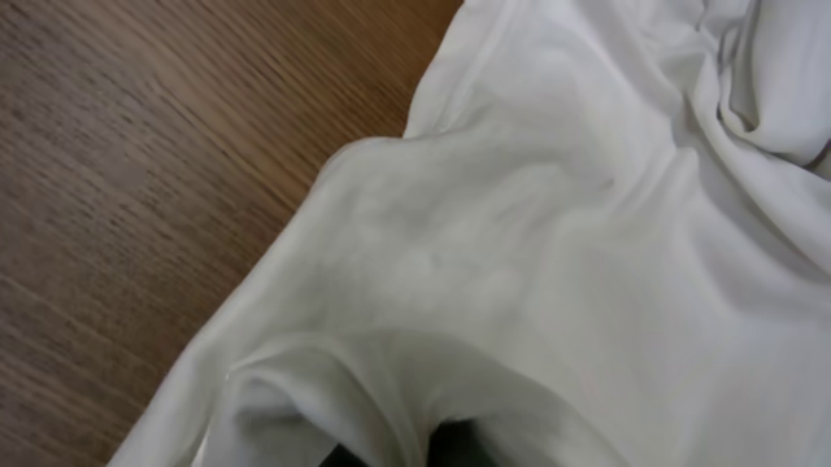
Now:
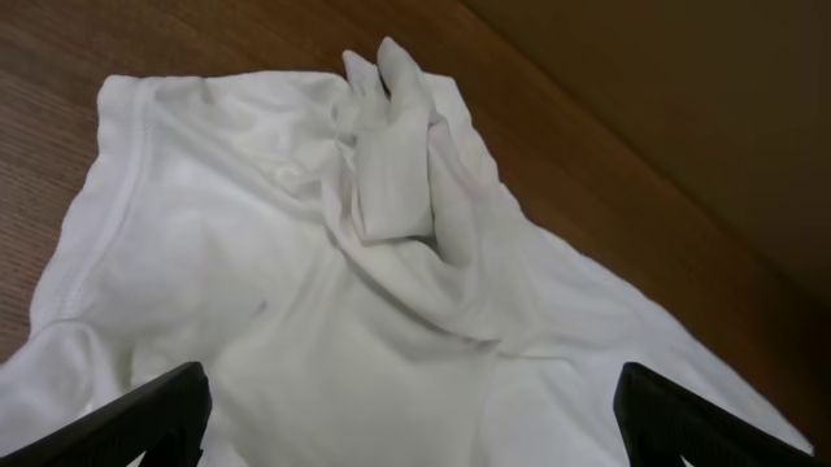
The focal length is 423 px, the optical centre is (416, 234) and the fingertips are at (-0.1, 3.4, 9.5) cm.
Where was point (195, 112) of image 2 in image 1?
out of view
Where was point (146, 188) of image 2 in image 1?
[525, 12]
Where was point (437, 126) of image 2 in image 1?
out of view
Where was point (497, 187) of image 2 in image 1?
out of view
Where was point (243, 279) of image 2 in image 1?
[594, 144]
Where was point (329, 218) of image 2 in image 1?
[701, 103]
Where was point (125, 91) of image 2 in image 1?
out of view
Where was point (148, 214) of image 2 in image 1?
[523, 41]
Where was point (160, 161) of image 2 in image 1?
out of view
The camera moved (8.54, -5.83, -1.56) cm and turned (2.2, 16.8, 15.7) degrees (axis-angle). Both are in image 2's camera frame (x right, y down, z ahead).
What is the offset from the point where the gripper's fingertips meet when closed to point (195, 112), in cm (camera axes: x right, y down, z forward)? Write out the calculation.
Same point in image 1: out of view, so can't triangulate
Estimated depth ~ 19.2 cm
Right of the camera = (x - centre x) * depth / focal length = (195 - 416) * 19.2 / 423 = -10.0 cm
Down from the camera = (y - centre y) * depth / focal length = (112 - 234) * 19.2 / 423 = -5.5 cm
From the fingertips = (right, down, depth) - fingertips = (-10.0, -5.5, 19.2) - (-0.1, 3.4, 9.5) = (-9.9, -8.9, 9.7) cm
Would the fingertips close on that exact spot? no
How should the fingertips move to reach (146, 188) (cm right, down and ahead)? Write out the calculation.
Same point in image 1: (525, 12)
Lens distortion: small
Without the rotation = (525, 12) rotated by (-2.2, -16.8, -15.7) degrees = (340, 31)
Parallax in x = 340 - 146 = 194 px
Pixels from centre = 340 - 416 = -76 px
Depth = (focal length * move right - pixels from centre * move ahead) / parallax = (423 * 8.54 - (-76) * (-1.56)) / 194 = (3612.42 - 118.56) / 194 = 3493.86 / 194 = 18.0 cm
Right of the camera = (x - centre x) * depth / focal length = (146 - 416) * 18.0 / 423 = -11.5 cm
Down from the camera = (y - centre y) * depth / focal length = (188 - 234) * 18.0 / 423 = -2.0 cm
From the fingertips = (right, down, depth) - fingertips = (-11.5, -2.0, 18.0) - (-0.1, 3.4, 9.5) = (-11.4, -5.4, 8.5) cm
Would the fingertips close on that exact spot? no
